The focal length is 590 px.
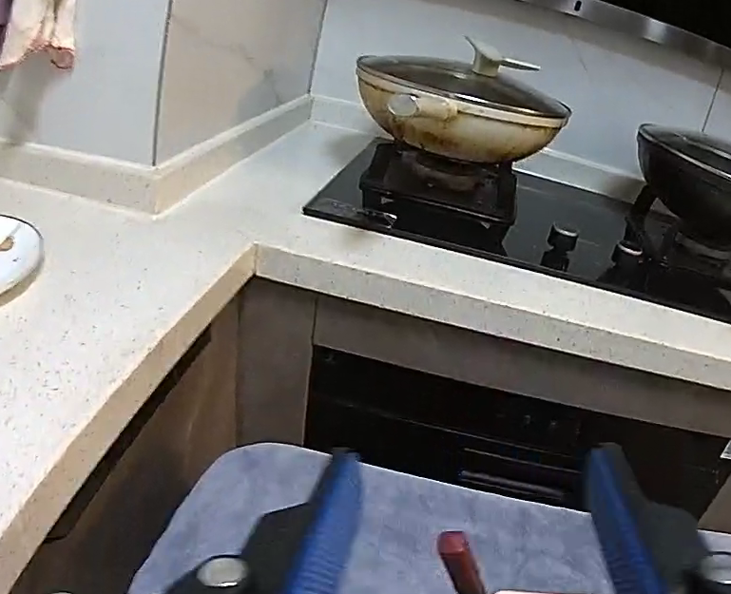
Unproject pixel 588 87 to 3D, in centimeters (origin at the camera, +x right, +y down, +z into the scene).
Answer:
(42.0, -41.1, 102.3)

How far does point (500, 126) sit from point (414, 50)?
1.489 ft

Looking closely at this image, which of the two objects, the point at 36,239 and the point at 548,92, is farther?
the point at 548,92

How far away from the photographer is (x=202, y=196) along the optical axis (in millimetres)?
743

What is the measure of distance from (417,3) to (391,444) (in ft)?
2.647

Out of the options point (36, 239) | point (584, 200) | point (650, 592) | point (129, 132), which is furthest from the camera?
point (584, 200)

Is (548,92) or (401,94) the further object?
(548,92)

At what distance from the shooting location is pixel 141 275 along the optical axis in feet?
1.798

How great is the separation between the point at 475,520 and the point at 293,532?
0.380m

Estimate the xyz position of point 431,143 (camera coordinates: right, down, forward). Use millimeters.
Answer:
(83, -204, 757)

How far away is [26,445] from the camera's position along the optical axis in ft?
1.114

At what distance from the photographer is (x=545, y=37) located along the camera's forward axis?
1001mm

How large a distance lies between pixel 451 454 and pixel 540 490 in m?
0.139

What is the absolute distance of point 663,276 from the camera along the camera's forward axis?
75.6cm

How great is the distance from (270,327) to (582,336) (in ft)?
1.209

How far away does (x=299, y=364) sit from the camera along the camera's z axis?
2.397 feet

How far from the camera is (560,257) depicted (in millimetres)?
746

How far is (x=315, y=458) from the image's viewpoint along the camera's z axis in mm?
476

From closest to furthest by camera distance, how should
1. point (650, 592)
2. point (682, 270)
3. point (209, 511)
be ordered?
point (650, 592) < point (209, 511) < point (682, 270)

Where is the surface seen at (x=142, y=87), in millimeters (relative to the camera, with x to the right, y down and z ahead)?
(-263, -235, 608)

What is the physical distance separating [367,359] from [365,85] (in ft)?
1.228

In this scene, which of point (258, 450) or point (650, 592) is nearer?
point (650, 592)

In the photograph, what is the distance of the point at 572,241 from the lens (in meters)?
0.733
